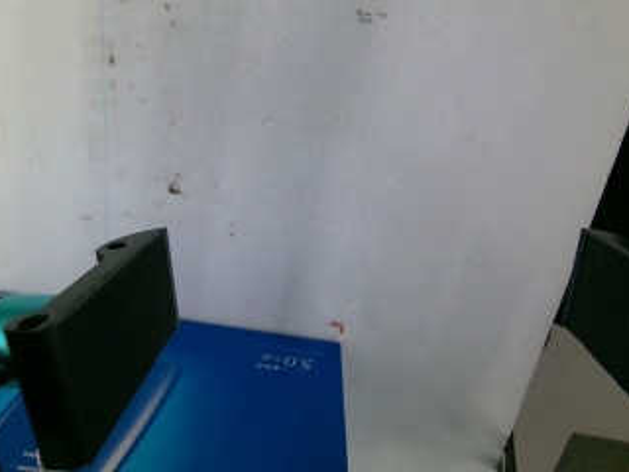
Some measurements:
Q: Camera-to-pixel column 109, row 187 range?
(A) 163 mm (B) 256 mm
A: (B) 256 mm
Q: Estimate how far from the lens pixel column 120, row 146 is.
(A) 560 mm (B) 165 mm (C) 248 mm (D) 373 mm
A: (C) 248 mm
Q: Not the pixel distance, the real one: how far is pixel column 120, row 146 from pixel column 441, row 280?
(A) 209 mm (B) 989 mm (C) 589 mm (D) 351 mm
A: (A) 209 mm
